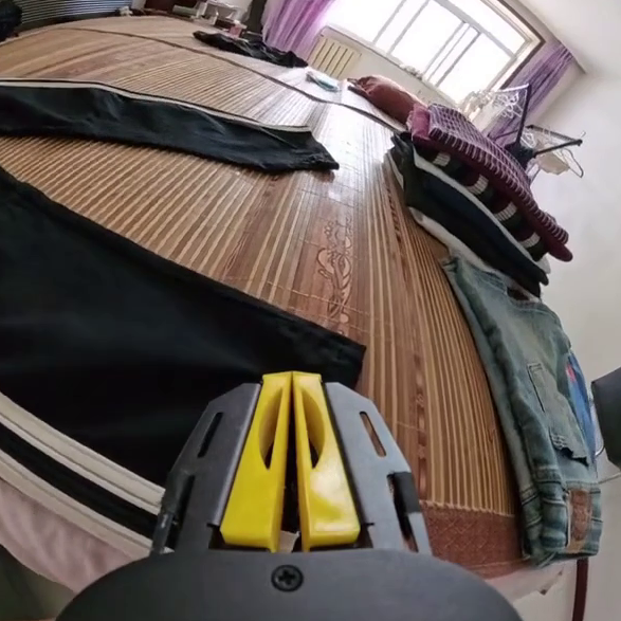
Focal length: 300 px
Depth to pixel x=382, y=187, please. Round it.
21 inches.

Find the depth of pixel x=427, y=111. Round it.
23 inches.

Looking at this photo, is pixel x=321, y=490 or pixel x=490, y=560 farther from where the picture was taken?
Pixel x=490, y=560.

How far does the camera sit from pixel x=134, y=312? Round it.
8 inches.

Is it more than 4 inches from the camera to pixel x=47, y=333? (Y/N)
Y.

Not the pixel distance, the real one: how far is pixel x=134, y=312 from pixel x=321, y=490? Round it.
8 inches.

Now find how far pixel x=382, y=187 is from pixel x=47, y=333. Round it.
22 inches.

